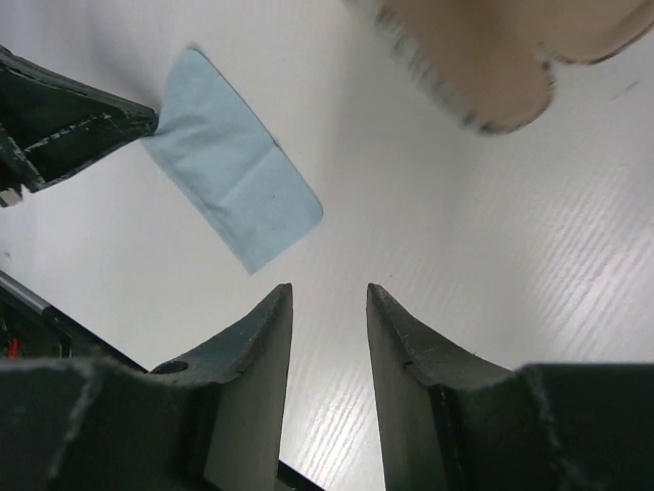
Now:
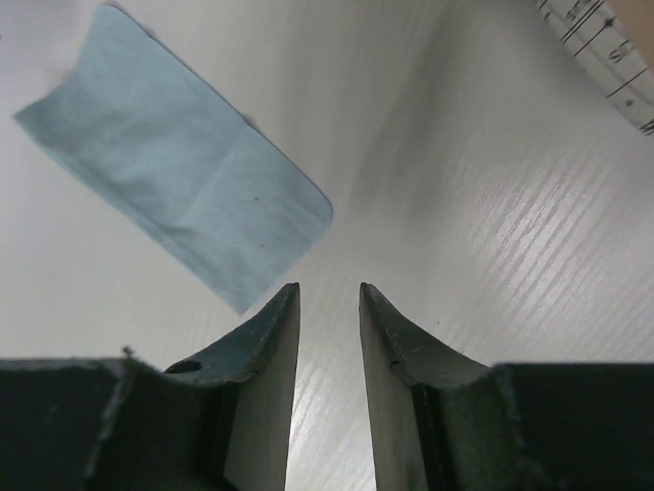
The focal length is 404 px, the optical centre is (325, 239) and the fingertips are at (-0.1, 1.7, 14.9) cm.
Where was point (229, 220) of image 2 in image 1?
[253, 207]
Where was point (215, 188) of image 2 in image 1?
[246, 184]
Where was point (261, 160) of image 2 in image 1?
[279, 170]
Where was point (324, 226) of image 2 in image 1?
[314, 219]
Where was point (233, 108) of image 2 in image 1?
[267, 132]
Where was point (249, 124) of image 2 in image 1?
[276, 144]
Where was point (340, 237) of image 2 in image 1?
[324, 228]
